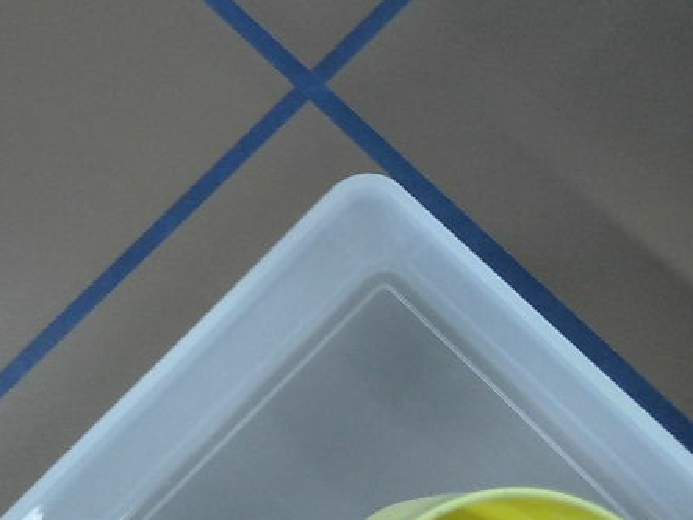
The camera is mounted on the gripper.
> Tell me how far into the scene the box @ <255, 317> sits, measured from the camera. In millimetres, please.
Its depth is about 330 mm.
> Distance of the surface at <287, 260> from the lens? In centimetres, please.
The surface at <287, 260> sits about 33 cm away.
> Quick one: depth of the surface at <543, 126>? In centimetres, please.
Its depth is about 33 cm.
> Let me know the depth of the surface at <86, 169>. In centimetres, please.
About 36 cm from the camera.
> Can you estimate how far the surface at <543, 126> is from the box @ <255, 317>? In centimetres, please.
approx 15 cm
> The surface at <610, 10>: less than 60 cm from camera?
yes
